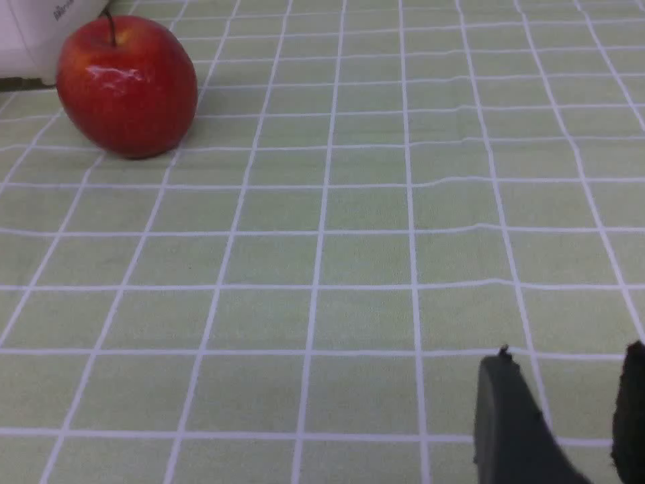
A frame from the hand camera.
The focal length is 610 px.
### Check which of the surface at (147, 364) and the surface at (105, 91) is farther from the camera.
the surface at (105, 91)

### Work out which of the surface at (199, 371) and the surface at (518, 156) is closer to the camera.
the surface at (199, 371)

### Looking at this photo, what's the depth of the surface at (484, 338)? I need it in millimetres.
267mm

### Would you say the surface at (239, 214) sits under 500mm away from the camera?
yes

